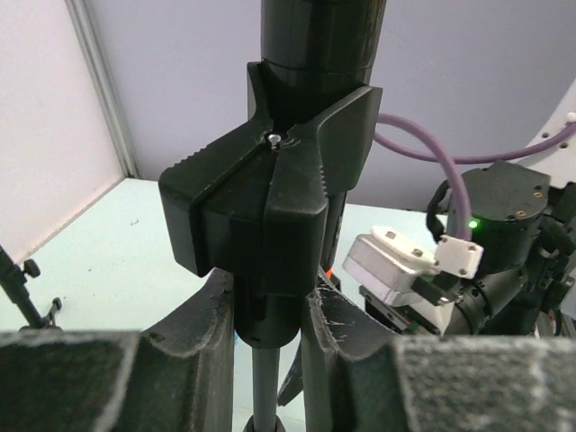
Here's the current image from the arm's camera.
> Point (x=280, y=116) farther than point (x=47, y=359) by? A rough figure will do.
About 0.09 m
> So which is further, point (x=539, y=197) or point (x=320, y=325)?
Point (x=539, y=197)
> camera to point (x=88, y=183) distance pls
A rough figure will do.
About 0.82 m
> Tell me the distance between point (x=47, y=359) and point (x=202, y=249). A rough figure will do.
About 0.06 m
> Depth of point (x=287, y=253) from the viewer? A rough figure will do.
About 0.08 m
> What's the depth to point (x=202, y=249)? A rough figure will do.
About 0.09 m
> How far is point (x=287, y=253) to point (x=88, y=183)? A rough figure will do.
About 0.86 m
